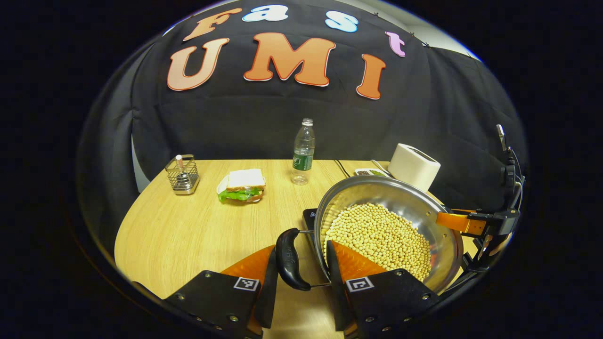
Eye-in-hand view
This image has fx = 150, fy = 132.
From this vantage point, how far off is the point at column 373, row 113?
Looks like 25.3in.
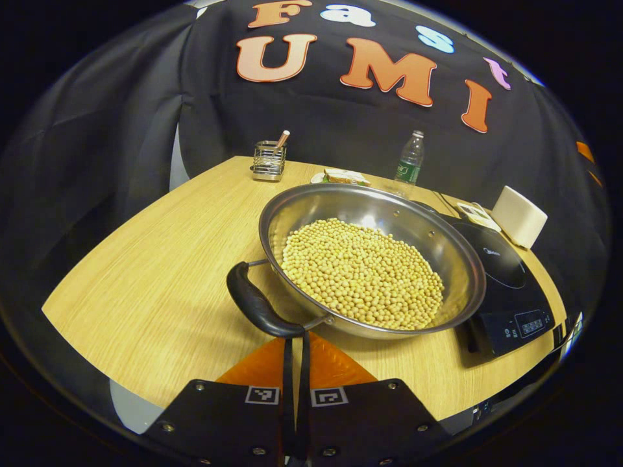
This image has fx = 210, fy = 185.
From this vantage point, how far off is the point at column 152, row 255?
Looks like 8.4in.
